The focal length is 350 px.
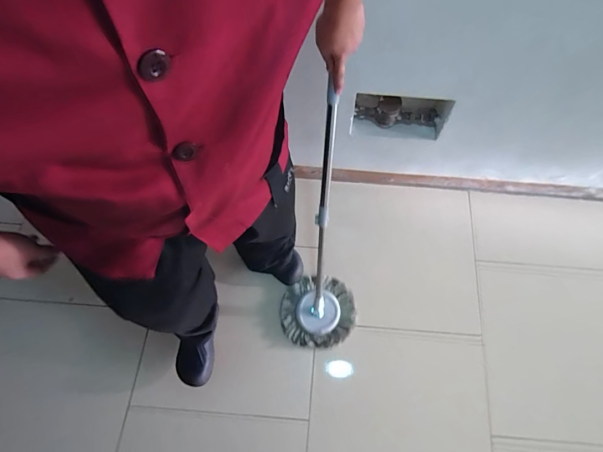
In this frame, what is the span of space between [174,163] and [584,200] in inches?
64.94

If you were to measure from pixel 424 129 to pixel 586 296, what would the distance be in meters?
0.94

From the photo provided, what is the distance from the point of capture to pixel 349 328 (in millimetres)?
1230

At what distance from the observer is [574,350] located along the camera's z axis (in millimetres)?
1271

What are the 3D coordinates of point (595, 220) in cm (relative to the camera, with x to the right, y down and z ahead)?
(121.8, -2.5, 138.2)

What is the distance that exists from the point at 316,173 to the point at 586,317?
1.20m

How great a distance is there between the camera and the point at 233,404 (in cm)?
121.8

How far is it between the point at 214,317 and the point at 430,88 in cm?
97.8

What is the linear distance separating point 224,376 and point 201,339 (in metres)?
0.18

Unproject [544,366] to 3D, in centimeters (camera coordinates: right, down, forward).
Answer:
(92.0, 53.3, 127.4)

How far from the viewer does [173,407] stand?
1195 millimetres

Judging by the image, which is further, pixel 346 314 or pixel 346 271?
pixel 346 271

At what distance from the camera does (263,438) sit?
45.83 inches

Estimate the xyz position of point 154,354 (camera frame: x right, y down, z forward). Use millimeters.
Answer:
(-512, 450, 1263)

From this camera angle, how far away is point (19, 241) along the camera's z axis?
0.55 metres

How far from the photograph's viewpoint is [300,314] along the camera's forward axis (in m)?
1.26

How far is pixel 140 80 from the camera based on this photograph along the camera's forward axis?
216mm

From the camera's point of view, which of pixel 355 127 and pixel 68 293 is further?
pixel 68 293

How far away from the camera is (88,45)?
0.19 m

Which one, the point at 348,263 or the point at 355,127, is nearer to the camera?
the point at 355,127

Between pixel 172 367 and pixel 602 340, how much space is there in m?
1.57
